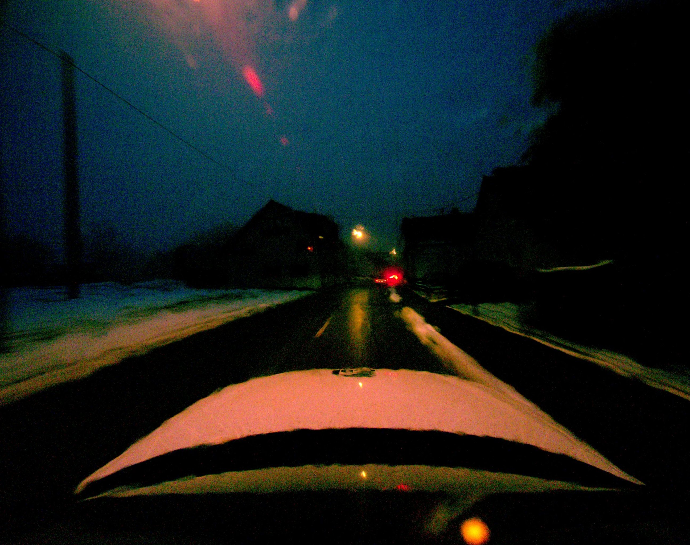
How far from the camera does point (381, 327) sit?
7.25 metres

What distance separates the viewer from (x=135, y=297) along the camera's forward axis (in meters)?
11.0

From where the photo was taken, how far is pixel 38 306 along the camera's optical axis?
889 cm

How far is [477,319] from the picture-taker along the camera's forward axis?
7.46m

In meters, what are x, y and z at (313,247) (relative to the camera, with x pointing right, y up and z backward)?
(-4.06, 2.55, -28.84)

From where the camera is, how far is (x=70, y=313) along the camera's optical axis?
709 centimetres

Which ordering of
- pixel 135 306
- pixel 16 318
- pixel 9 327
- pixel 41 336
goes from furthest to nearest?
pixel 135 306
pixel 16 318
pixel 9 327
pixel 41 336

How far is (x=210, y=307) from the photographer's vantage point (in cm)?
955

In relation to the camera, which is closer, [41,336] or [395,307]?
[41,336]

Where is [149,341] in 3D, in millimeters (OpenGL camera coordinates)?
(-4274, -1475, -5505)

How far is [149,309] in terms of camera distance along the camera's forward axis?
7936mm

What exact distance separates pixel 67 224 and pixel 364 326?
1450 cm

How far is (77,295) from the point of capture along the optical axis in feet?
39.6

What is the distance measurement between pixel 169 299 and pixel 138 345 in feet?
18.5

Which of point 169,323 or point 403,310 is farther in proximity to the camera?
point 403,310

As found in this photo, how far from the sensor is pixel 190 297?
10911 millimetres

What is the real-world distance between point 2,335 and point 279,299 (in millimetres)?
9695

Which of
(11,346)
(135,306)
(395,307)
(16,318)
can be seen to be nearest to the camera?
(11,346)

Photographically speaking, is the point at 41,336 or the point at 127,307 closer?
the point at 41,336

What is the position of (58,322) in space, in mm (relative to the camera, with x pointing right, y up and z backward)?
(-6763, -1194, -5996)

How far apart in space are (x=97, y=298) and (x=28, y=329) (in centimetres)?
721

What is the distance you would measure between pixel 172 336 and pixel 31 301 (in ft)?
31.4

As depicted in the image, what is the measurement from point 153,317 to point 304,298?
9.55m
